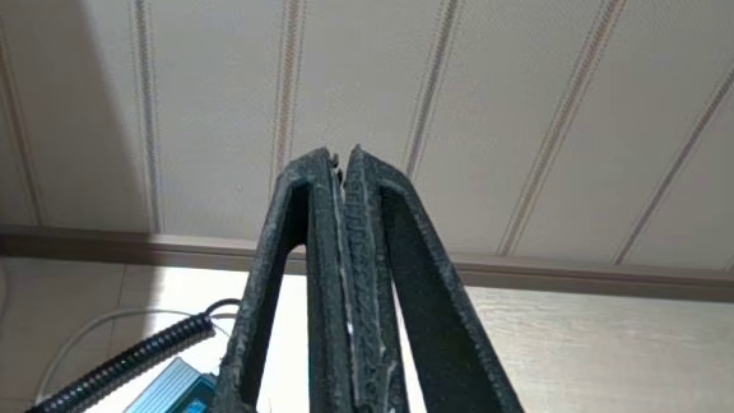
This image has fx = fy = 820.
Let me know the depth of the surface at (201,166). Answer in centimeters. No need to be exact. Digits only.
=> 78
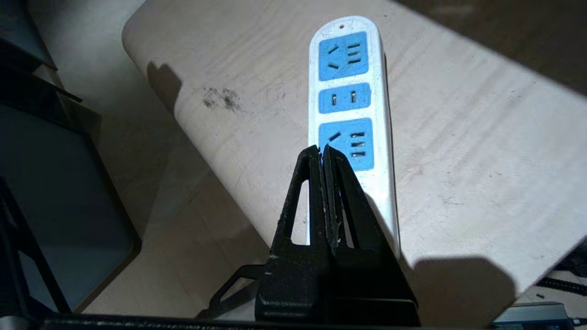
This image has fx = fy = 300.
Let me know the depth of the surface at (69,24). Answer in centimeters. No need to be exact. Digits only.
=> 241
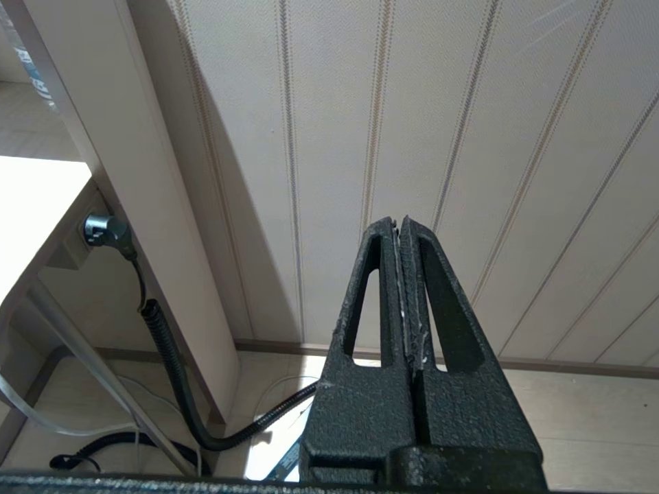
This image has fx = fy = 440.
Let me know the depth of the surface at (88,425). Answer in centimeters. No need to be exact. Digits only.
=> 105
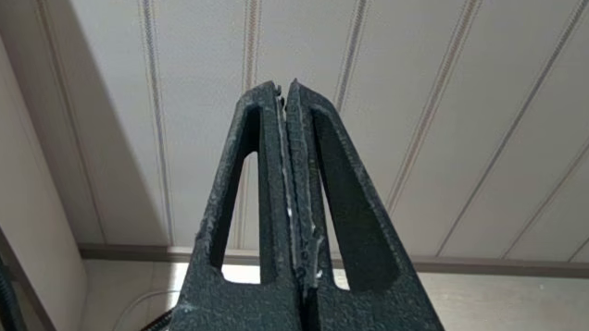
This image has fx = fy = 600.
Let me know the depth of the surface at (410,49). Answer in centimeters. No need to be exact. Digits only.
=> 71
